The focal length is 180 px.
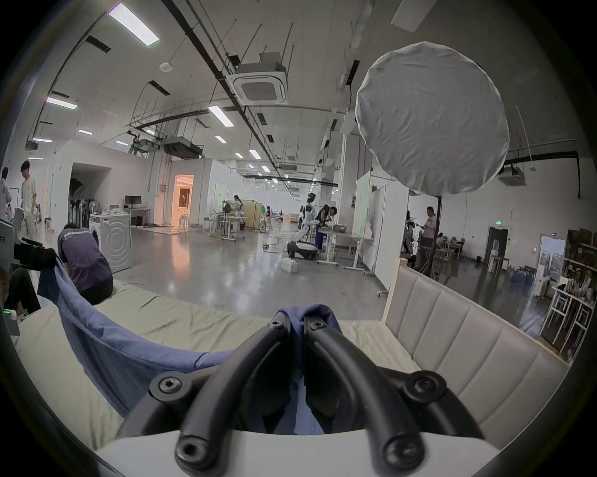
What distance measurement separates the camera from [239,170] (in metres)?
6.92

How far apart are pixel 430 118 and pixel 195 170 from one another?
7556 millimetres

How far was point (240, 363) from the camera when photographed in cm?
5.6

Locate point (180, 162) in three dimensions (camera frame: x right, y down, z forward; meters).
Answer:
(-4.916, -3.194, 5.845)

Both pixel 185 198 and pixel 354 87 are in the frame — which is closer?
pixel 354 87

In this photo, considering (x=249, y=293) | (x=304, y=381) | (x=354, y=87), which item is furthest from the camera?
(x=354, y=87)

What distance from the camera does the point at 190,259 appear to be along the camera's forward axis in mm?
3057

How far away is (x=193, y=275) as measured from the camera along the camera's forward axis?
2.38 metres

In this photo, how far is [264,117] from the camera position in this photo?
5.64m

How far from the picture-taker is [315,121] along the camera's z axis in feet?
18.28

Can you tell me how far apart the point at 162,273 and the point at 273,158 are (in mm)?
6446

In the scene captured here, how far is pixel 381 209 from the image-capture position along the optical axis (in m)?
3.16

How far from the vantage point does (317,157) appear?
7174mm

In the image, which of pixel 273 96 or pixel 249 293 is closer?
pixel 249 293

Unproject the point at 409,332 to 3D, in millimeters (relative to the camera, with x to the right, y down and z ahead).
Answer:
(506, 430, 634)

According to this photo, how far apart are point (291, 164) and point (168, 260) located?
20.248 feet

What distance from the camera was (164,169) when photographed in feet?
18.07

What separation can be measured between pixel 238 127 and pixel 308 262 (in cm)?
565.0

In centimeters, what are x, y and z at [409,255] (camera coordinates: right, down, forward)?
(303.0, 45.3, 419.9)

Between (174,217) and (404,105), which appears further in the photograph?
(174,217)

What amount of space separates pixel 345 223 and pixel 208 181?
5.28 m

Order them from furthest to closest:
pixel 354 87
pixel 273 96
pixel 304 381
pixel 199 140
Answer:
pixel 199 140 → pixel 354 87 → pixel 273 96 → pixel 304 381

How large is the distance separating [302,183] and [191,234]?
4564 mm
